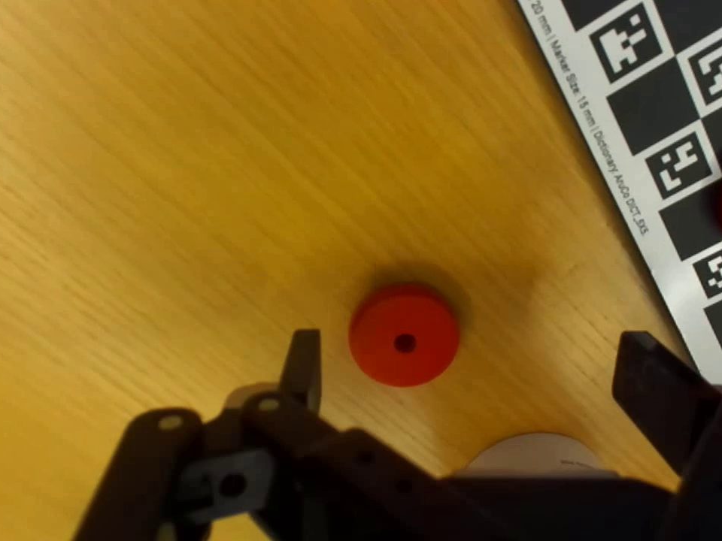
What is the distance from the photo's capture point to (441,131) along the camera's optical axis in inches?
6.47

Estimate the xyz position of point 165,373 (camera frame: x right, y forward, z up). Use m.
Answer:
(-0.069, 0.195, -0.036)

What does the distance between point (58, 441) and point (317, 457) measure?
15.9 cm

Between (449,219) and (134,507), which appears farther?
(449,219)

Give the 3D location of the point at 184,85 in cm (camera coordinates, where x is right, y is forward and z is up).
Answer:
(-5.0, 15.9, 5.3)

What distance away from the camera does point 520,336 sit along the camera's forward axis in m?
0.191

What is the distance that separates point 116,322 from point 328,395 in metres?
0.077

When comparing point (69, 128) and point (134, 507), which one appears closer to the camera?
point (134, 507)

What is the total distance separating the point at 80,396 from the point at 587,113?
19.2cm

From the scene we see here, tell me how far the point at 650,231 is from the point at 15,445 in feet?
0.768

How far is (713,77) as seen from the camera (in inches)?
5.96

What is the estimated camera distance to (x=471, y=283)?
0.183 meters

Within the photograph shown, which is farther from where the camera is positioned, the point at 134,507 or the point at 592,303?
the point at 592,303

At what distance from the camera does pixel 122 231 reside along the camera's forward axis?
0.175 m

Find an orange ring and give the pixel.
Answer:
(404, 336)

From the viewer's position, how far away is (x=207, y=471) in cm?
10.9

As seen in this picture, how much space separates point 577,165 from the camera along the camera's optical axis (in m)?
0.169

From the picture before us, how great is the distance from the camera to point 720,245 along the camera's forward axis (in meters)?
0.171
